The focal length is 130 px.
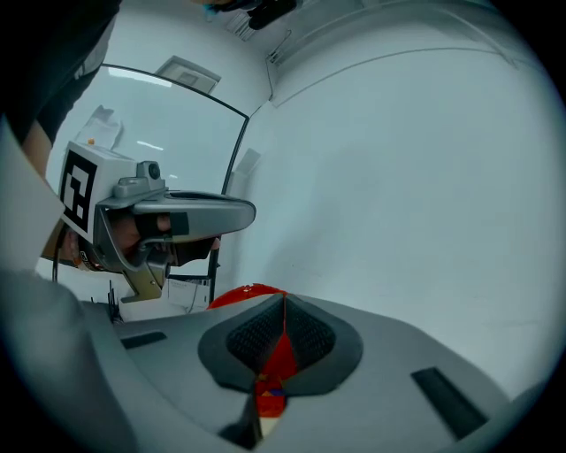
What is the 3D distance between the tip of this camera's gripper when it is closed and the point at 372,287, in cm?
35.6

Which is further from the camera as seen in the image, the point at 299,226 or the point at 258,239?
the point at 258,239

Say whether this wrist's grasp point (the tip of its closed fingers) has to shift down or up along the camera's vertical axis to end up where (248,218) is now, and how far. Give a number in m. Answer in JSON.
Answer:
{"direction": "up", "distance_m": 0.061}

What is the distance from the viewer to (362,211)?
0.382 meters

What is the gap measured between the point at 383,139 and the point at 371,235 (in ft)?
1.102

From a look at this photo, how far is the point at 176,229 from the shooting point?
8.6 centimetres

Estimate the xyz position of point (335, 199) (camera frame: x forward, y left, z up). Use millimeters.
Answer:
(452, -182, 95)

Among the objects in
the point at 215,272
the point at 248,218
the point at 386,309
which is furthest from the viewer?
the point at 215,272

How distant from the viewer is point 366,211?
0.372m

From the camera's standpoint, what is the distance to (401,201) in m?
0.302

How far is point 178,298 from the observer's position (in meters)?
0.705

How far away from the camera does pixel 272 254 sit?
0.620m

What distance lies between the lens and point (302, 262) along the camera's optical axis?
0.501 m

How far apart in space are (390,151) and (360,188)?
0.164 m

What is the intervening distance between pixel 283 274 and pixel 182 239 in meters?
0.511

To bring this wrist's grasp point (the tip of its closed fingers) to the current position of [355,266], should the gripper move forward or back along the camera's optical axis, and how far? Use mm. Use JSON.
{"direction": "forward", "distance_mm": 261}

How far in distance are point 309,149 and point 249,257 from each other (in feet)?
2.151

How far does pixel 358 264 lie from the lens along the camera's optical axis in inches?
14.23

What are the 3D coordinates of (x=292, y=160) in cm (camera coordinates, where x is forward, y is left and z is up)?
(64.6, -4.1, 33.9)

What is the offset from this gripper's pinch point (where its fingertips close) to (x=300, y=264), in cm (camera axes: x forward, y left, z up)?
(40.1, -6.9, -9.4)

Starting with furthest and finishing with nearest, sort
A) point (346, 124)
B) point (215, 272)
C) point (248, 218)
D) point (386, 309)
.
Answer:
point (215, 272)
point (346, 124)
point (386, 309)
point (248, 218)

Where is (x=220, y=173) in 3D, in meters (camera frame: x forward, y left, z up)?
(0.578, 0.303, 0.250)

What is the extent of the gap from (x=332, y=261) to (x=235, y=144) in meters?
0.702

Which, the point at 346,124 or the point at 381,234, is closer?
the point at 381,234

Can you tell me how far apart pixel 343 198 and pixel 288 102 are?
3.008 feet

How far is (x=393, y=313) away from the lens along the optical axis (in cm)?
26.2
